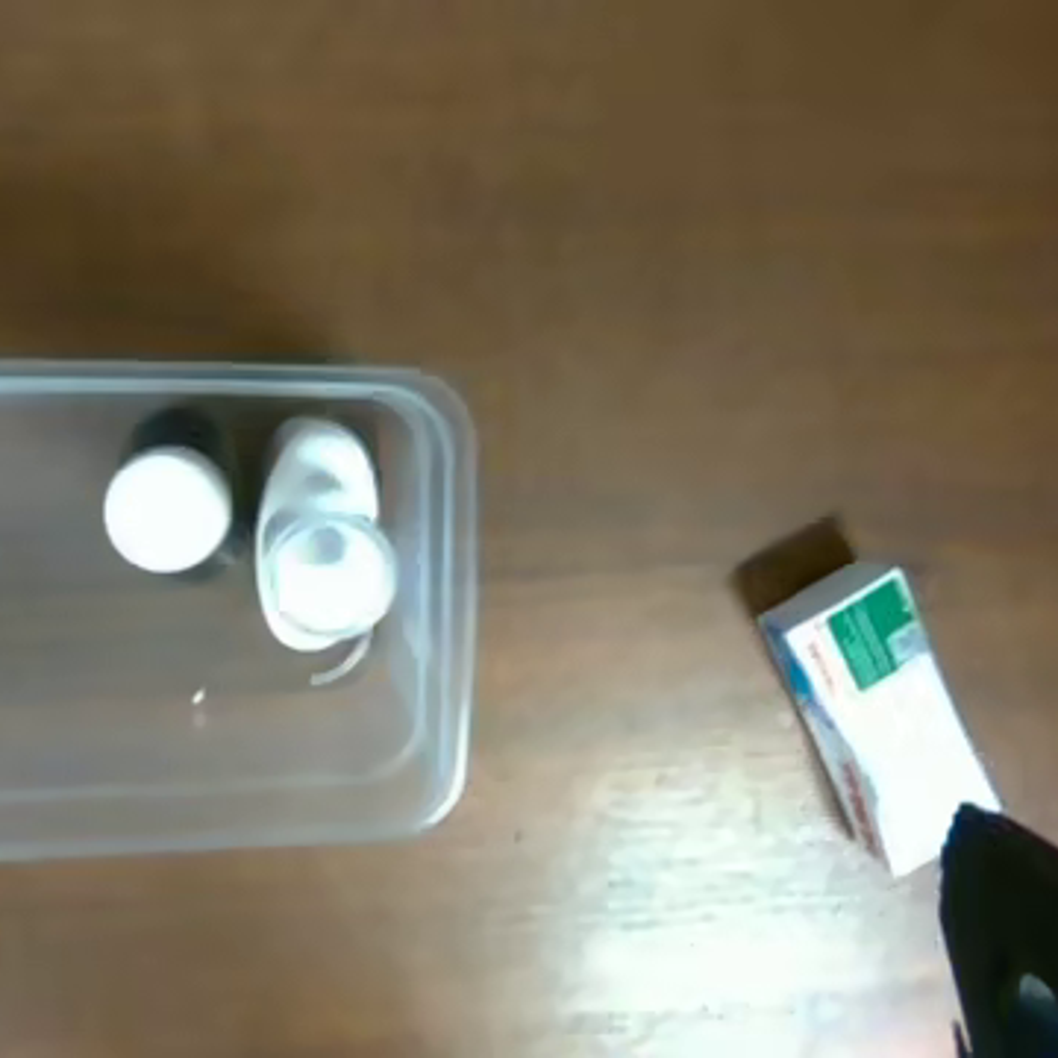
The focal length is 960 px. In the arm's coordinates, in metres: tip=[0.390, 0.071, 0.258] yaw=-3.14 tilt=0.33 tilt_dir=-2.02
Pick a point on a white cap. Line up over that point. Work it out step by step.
White cap: at (168, 495)
Where the gripper would land: (323, 580)
Offset right in the picture ≈ -0.038 m
Offset up in the picture ≈ 0.024 m
Picture right, in the arm's axes = (cos(yaw), sin(yaw)) = (cos(-3.14), sin(-3.14)) = (-1.000, -0.002)
Picture up, in the arm's axes = (-sin(yaw), cos(yaw)) = (0.002, -1.000)
Move = offset right · picture right + offset up · picture up = -0.038 · (-1.000, -0.002) + 0.024 · (0.002, -1.000) = (0.038, -0.024) m
New position = tip + move = (0.390, 0.071) + (0.038, -0.024) = (0.428, 0.047) m
Length of the move = √(0.038² + (-0.024)²) = 0.045 m
Lined up before the move (within 0.02 m)? 0.045 ≥ 0.02, so no
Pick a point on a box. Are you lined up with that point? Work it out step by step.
Box: at (847, 642)
Where the gripper would land: (323, 580)
Offset right in the picture ≈ 0.204 m
Offset up in the picture ≈ -0.042 m
Picture right, in the arm's axes = (cos(yaw), sin(yaw)) = (cos(-3.14), sin(-3.14)) = (-1.000, -0.002)
Picture up, in the arm's axes = (-sin(yaw), cos(yaw)) = (0.002, -1.000)
Move = offset right · picture right + offset up · picture up = 0.204 · (-1.000, -0.002) + (-0.042) · (0.002, -1.000) = (-0.204, 0.042) m
New position = tip + move = (0.390, 0.071) + (-0.204, 0.042) = (0.186, 0.113) m
Length of the move = √((-0.204)² + 0.042²) = 0.208 m
Lined up (within 0.02 m)? 0.208 ≥ 0.02, so no
